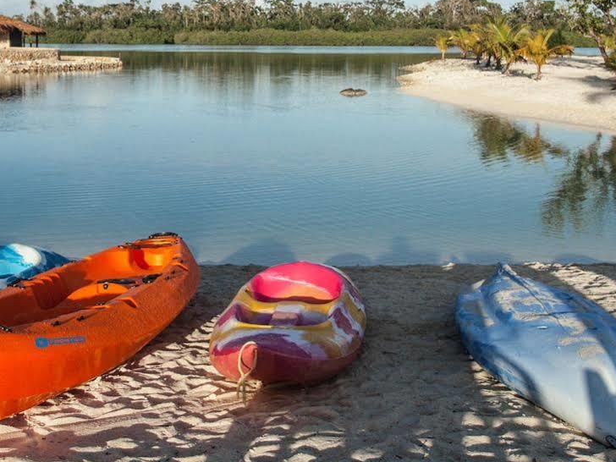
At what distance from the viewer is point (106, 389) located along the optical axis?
5580 mm

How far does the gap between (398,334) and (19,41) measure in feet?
189

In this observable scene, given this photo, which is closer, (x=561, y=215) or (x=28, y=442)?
(x=28, y=442)

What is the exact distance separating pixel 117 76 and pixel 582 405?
43.5 metres

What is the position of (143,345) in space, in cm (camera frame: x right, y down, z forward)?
(-123, 82, 617)

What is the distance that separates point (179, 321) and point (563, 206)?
27.7 ft

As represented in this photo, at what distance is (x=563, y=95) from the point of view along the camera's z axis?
3003cm

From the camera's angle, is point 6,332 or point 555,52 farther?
point 555,52

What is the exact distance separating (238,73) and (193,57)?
2303cm

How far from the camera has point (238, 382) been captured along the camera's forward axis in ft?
17.8

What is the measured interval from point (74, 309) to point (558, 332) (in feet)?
11.3

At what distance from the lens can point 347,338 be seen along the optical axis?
588 centimetres

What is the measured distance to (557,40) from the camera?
41.9 meters

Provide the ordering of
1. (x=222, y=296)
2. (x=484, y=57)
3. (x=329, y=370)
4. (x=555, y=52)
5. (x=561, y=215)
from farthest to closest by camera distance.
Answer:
(x=484, y=57) > (x=555, y=52) > (x=561, y=215) > (x=222, y=296) > (x=329, y=370)

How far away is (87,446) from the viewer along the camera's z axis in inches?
185

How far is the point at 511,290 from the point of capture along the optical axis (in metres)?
6.59

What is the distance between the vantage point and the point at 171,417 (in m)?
5.18

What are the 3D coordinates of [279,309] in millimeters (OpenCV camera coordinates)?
(-220, 536, 6039)

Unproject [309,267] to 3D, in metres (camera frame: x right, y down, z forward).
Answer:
(-0.01, 0.27, 6.63)

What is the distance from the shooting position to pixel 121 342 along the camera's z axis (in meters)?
5.62

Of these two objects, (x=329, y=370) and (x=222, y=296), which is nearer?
(x=329, y=370)

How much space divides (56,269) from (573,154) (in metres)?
15.4

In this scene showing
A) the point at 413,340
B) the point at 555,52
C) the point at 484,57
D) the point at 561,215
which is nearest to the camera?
the point at 413,340
